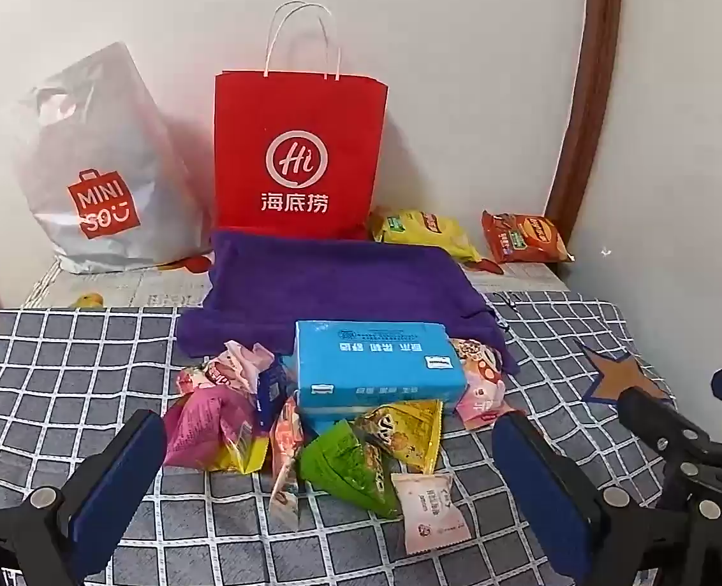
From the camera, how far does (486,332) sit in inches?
17.48

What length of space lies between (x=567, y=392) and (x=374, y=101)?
0.446 metres

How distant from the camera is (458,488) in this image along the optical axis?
30.4cm

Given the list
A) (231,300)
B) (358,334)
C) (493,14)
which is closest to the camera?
(358,334)

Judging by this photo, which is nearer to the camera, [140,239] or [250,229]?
[140,239]

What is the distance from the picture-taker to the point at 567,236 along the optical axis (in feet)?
2.628

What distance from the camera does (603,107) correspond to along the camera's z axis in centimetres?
63.5

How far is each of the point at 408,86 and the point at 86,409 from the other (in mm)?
659

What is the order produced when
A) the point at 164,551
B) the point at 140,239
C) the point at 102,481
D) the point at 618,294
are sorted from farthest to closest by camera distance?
the point at 618,294 → the point at 140,239 → the point at 164,551 → the point at 102,481

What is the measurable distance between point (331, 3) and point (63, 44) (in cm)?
44.2

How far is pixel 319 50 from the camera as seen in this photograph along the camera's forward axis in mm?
536

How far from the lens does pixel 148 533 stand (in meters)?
0.222

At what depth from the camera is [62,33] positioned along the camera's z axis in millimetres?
382

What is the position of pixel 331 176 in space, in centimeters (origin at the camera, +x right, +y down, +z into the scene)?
(-3.9, -16.6, 53.7)

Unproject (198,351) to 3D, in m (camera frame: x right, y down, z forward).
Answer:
(-0.172, 0.062, 0.386)

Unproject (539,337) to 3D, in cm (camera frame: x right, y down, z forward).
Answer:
(25.2, 6.1, 50.8)

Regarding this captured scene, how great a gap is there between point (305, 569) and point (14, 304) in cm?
82.2

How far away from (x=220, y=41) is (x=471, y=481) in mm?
660

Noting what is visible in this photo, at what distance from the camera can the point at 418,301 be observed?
1.755 ft

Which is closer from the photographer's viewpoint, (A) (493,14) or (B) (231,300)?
(B) (231,300)

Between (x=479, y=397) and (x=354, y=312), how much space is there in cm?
19.7

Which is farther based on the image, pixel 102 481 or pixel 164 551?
pixel 164 551

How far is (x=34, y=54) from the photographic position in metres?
0.380
